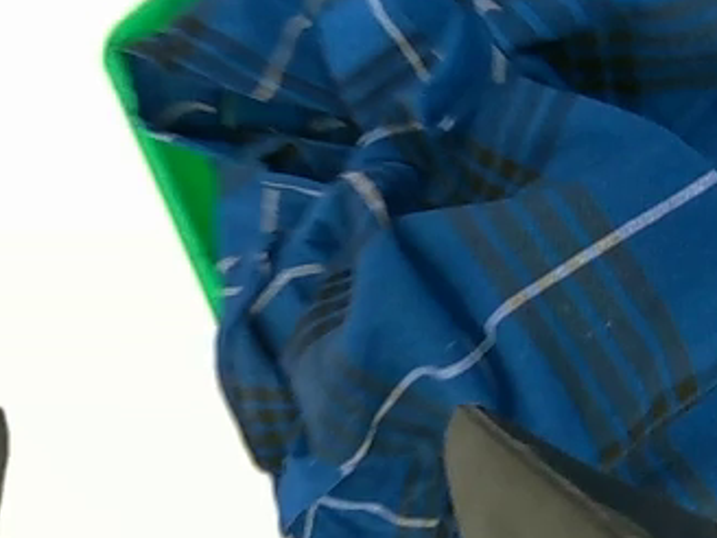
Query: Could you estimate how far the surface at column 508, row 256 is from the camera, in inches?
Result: 10.7 inches
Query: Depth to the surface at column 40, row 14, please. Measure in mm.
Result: 566 millimetres
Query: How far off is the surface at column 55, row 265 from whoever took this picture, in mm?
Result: 519 millimetres
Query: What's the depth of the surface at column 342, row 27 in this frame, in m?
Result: 0.352 metres
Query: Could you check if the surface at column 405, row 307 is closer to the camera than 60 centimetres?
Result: yes
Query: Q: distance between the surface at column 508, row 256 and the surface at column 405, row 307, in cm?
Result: 3.5 centimetres
